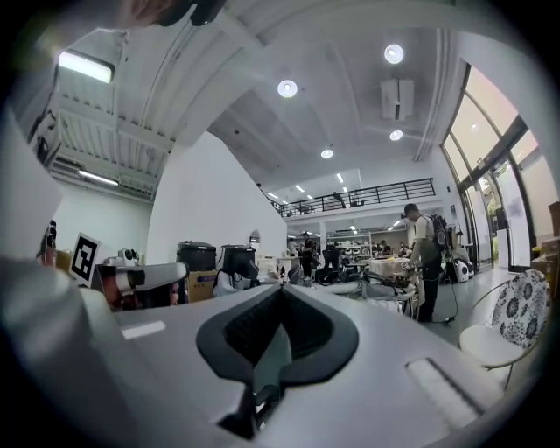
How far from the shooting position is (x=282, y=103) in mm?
4003

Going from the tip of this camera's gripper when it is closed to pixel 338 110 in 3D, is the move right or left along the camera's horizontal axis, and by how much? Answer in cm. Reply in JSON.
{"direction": "right", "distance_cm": 208.4}

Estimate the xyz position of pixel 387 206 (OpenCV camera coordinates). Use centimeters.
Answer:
(427.2, -57.5, 462.0)

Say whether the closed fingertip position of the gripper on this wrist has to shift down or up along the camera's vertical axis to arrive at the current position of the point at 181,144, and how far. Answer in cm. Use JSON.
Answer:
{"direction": "up", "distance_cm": 114.0}

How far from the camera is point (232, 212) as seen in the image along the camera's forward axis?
9.918 feet

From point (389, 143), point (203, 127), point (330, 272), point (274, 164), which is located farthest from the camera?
point (274, 164)

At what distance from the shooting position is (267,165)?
7230 millimetres

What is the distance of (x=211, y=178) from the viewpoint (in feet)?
8.49

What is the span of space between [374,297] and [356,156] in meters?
6.94

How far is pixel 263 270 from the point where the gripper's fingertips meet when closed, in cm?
287.1

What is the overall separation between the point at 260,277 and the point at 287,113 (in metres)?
5.78

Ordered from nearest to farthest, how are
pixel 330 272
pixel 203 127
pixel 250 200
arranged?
pixel 330 272
pixel 203 127
pixel 250 200

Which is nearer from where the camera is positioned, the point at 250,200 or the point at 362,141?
the point at 250,200

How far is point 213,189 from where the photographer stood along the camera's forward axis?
261.9 cm

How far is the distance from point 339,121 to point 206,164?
5.17 meters

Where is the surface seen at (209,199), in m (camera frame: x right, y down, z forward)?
(-1.529, -0.414, 2.497)

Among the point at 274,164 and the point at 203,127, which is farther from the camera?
the point at 274,164

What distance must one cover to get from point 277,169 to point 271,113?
10.997 ft

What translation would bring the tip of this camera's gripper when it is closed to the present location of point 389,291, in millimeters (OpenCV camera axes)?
(694, 413, 548)

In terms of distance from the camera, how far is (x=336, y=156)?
6091 mm

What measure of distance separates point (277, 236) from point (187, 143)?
3726 millimetres

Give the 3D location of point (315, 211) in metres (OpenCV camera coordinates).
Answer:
(1.720, -0.471, 7.018)

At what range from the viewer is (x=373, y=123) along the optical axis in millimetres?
3999

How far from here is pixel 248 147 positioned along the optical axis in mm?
5954

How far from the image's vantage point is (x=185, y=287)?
1.31 metres

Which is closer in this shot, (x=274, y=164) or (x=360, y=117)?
(x=360, y=117)

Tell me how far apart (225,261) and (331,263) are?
9.383ft
